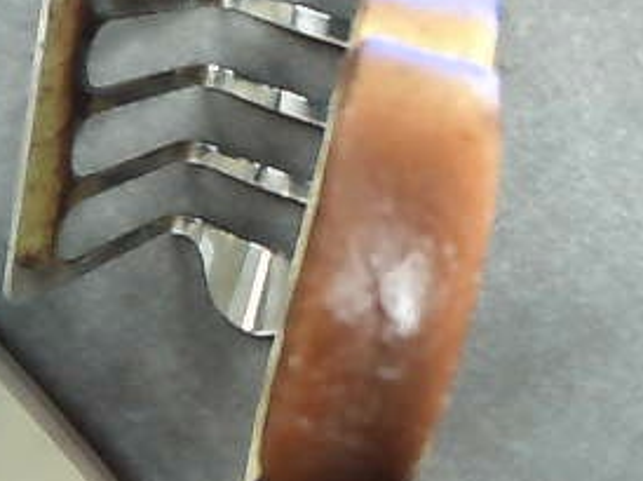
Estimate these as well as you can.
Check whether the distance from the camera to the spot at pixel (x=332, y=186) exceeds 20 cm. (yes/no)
no
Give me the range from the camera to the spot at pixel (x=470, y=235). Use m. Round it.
0.10
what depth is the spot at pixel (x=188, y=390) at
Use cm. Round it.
28
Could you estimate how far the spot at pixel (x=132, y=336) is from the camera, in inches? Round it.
11
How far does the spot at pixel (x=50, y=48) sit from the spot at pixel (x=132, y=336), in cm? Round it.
10
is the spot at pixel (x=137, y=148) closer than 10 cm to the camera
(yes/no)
no
